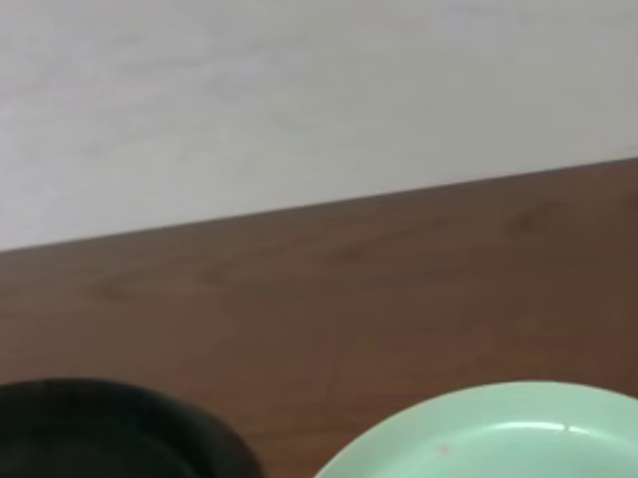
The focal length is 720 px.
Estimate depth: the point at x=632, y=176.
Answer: 54.9 cm
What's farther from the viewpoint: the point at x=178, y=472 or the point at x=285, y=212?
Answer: the point at x=285, y=212
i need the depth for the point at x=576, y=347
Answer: 38.1 cm
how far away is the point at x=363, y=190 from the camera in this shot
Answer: 63.9 cm
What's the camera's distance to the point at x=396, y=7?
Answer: 56.3 cm
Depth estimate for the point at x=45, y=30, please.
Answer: 62.6 cm
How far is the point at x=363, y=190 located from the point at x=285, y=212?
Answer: 7.2 cm
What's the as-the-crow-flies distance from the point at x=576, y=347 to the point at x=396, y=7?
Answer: 31.0 cm
